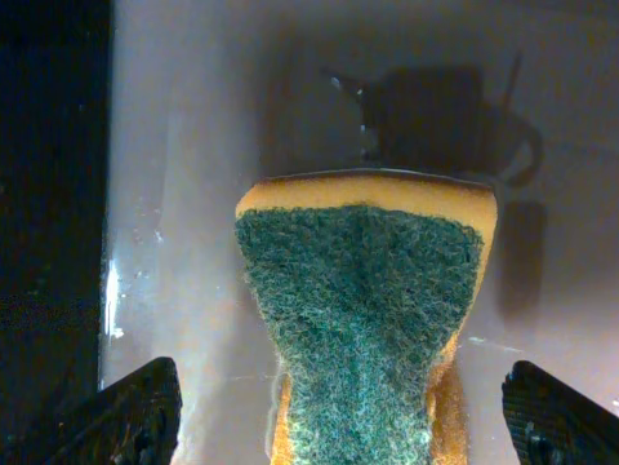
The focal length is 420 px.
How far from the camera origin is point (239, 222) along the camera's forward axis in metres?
0.09

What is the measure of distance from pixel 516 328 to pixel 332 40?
8.5cm

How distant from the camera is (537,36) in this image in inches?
3.38

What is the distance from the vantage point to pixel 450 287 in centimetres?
8.0

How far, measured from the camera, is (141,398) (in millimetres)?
83

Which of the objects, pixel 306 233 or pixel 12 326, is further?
pixel 12 326

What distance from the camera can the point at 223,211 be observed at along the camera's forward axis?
4.49 inches

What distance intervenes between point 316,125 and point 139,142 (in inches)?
1.88

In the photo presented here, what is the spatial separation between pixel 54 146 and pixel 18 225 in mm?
20

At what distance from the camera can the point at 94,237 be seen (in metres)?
0.12

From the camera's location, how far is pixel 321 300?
0.282 feet

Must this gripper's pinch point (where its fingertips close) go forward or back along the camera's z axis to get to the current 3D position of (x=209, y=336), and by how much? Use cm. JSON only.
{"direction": "forward", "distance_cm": 3.2}

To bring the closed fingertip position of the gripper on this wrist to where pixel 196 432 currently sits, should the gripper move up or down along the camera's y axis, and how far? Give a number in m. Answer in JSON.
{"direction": "down", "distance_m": 0.031}

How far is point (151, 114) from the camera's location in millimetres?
111

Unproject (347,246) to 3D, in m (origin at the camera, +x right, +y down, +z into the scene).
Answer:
(0.008, 0.003, 0.083)

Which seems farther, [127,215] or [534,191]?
[127,215]

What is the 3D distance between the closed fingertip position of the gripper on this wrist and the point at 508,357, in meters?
0.05

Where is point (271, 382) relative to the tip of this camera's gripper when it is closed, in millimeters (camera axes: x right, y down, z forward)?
(-18, 11, 31)

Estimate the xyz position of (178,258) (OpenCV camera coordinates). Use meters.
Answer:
(-0.037, 0.007, 0.121)

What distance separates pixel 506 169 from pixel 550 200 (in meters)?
0.01

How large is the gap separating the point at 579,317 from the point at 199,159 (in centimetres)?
10.5

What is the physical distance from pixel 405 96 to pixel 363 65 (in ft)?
0.04

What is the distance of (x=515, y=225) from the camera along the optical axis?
0.321 ft

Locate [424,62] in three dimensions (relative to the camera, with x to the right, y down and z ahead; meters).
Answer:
(0.026, -0.038, 0.093)
